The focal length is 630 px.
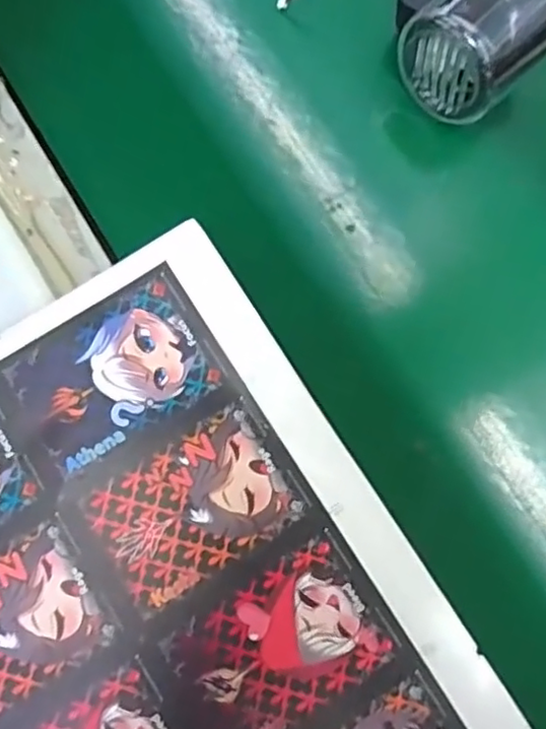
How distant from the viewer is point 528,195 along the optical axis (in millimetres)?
560

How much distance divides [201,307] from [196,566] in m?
0.111

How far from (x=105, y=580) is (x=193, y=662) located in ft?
0.159

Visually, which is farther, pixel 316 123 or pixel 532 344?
pixel 532 344

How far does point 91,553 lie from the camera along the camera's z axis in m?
0.256

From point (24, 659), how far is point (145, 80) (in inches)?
11.14

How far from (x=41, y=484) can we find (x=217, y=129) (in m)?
0.202

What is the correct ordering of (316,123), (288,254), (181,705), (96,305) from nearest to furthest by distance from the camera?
1. (181,705)
2. (96,305)
3. (288,254)
4. (316,123)

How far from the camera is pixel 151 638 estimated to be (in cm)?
24.9

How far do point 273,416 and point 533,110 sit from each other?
39.0cm

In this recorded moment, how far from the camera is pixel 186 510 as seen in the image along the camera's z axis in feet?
0.859

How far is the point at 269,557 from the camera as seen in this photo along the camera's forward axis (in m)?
0.260

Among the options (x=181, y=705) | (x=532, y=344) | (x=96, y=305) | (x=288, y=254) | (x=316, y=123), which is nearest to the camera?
(x=181, y=705)

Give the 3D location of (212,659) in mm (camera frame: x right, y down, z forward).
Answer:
(-24, 118, 249)

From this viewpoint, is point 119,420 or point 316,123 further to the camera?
point 316,123

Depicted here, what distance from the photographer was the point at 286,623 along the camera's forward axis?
0.834 ft

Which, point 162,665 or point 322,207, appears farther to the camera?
point 322,207

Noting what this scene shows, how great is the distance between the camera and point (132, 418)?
10.60 inches

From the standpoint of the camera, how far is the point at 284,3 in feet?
1.115

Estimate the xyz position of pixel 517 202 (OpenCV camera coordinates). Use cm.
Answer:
(21.6, -14.3, 56.6)

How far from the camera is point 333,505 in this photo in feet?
0.866

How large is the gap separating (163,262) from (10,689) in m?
0.188

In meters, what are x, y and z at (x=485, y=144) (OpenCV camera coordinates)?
(0.180, -0.186, 0.541)
